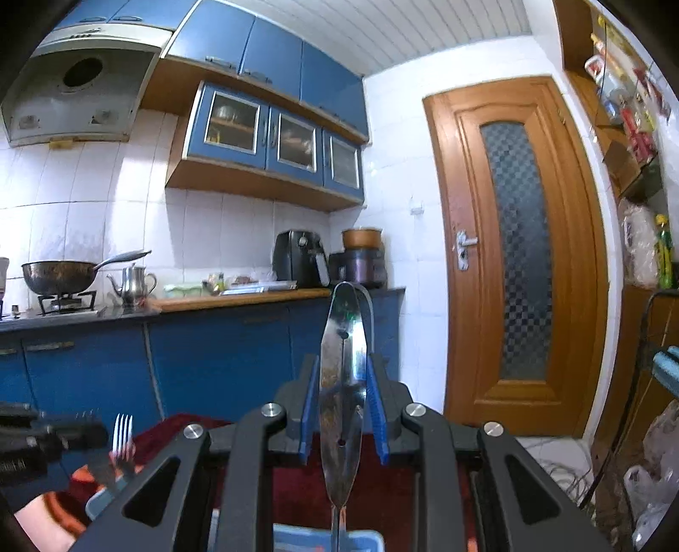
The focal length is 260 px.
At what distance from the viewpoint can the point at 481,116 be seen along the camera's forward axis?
3.181 ft

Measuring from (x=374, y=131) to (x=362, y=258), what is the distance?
2.959 feet

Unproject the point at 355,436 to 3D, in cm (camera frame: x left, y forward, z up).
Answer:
(-0.7, 10.3, -6.3)

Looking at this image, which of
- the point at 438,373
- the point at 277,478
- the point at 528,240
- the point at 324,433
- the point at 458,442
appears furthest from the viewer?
the point at 438,373

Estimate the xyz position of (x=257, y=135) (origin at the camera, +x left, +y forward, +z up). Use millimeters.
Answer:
(363, 950, 700)

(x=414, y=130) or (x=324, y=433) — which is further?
(x=414, y=130)

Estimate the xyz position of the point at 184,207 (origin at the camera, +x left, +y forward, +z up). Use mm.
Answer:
(726, 1006, 409)

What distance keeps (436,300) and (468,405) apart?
0.586 meters

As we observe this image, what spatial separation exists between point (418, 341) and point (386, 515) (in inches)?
49.84

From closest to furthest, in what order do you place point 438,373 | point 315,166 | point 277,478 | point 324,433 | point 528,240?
point 324,433, point 277,478, point 528,240, point 315,166, point 438,373

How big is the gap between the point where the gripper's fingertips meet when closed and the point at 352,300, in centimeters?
3.5

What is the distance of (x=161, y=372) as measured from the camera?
532mm

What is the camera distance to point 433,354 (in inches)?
53.08

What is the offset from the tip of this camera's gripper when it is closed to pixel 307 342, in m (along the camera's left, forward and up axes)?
(0.120, 0.797, -0.135)

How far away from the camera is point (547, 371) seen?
0.911m

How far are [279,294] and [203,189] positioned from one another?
0.733 meters

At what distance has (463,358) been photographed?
1147 millimetres

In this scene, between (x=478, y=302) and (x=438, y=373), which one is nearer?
(x=478, y=302)

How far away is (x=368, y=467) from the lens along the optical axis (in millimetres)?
287

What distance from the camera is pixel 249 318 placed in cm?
74.5

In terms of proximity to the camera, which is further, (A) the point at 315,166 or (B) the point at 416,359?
(B) the point at 416,359

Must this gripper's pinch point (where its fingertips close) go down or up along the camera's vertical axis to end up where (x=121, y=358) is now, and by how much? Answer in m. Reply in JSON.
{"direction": "down", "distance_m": 0.117}

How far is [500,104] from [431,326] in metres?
1.301

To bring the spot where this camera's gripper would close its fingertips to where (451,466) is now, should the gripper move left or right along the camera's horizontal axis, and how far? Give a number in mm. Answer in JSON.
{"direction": "right", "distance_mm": 27}

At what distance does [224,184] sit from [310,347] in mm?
831

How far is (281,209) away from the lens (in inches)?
56.52

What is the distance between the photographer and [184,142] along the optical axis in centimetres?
72.2
